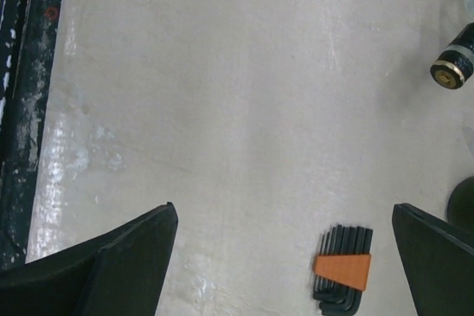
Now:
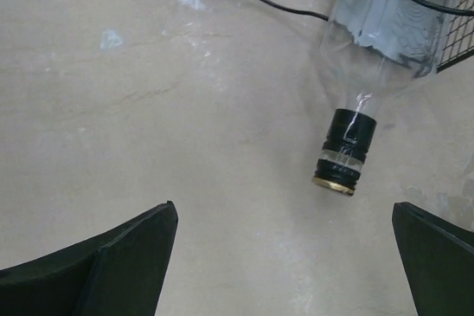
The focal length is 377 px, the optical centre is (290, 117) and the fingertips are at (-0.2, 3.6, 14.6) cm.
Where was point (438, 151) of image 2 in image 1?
out of view
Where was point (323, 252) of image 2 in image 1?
[388, 142]
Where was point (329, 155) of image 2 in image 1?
[459, 49]
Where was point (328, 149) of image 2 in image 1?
[458, 44]
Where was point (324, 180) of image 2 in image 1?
[448, 63]
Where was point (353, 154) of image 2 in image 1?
out of view
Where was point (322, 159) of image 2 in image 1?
[450, 50]
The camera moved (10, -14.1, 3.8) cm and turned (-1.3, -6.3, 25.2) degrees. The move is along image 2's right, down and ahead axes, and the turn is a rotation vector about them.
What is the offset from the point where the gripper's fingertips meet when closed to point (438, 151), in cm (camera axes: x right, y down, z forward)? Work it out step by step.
In image 1: out of view, so can't triangulate
Depth ≈ 31.5 cm
Right of the camera = (x - centre x) * depth / focal length = (438 - 290) * 31.5 / 377 = 12.4 cm
Down from the camera = (y - centre y) * depth / focal length = (151 - 117) * 31.5 / 377 = 2.8 cm
Offset = (right, down, depth) - fingertips = (12.4, 2.8, 31.5) - (-0.2, 3.6, 14.6) = (12.6, -0.8, 16.9) cm
If I closed now, would that point be between the fingertips? no
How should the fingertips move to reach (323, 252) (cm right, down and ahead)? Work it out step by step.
In image 1: (388, 142)
Lens distortion: small
With the camera's turn undone = (388, 142) rotated by (1.3, 6.3, -25.2) degrees = (432, 80)
Disparity in y = 80 - 252 = -172 px
Pixels from centre = 80 - 117 = -37 px
Depth = (focal length * move down - pixels from centre * move ahead) / disparity = (377 * (-14.1) - (-37) * 3.8) / (-172) = (-5315.7 - (-140.6)) / (-172) = -5175.1 / (-172) = 30.1 cm
Right of the camera = (x - centre x) * depth / focal length = (323 - 290) * 30.1 / 377 = 2.6 cm
Down from the camera = (y - centre y) * depth / focal length = (252 - 117) * 30.1 / 377 = 10.8 cm
Offset = (right, down, depth) - fingertips = (2.6, 10.8, 30.1) - (-0.2, 3.6, 14.6) = (2.8, 7.2, 15.5) cm
If I closed now, would that point be between the fingertips? no
